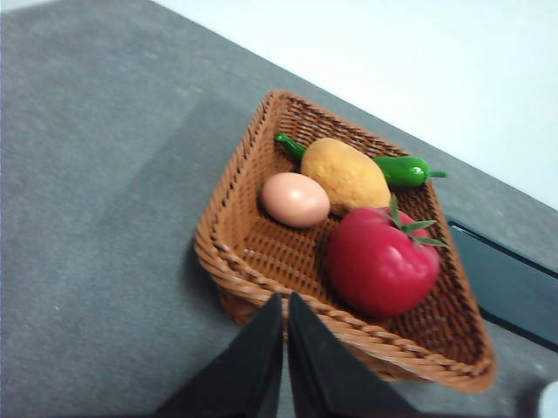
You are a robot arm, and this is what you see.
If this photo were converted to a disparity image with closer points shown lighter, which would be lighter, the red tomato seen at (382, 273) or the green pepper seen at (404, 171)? The red tomato.
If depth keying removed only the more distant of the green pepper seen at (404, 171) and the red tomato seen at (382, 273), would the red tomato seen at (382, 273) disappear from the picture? No.
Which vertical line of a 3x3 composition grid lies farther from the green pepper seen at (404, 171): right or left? Left.
